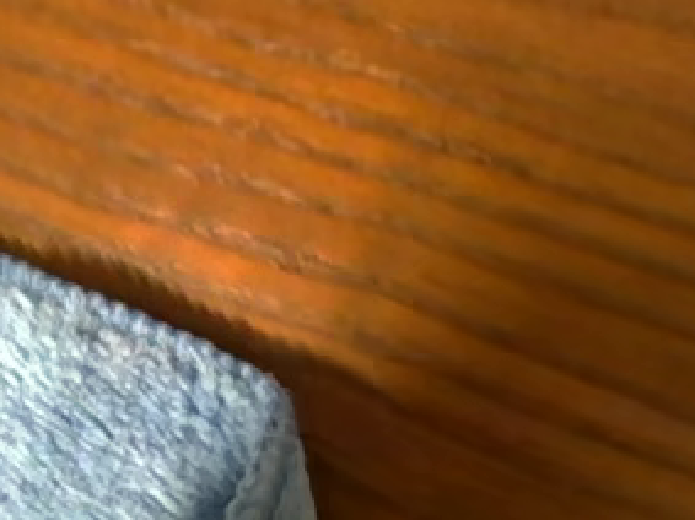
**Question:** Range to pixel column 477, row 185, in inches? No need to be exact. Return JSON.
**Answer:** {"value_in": 4}

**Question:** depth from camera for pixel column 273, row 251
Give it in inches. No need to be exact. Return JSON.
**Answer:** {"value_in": 4}

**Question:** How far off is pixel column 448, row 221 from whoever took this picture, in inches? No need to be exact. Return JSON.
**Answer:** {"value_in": 4}

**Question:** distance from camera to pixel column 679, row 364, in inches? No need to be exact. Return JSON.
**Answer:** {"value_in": 4}

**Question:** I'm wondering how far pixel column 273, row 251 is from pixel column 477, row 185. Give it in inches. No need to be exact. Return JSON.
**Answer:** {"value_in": 1}

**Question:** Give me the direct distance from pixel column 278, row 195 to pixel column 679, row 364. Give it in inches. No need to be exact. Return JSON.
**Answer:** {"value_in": 2}

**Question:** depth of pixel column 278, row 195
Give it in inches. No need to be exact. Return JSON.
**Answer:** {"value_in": 4}

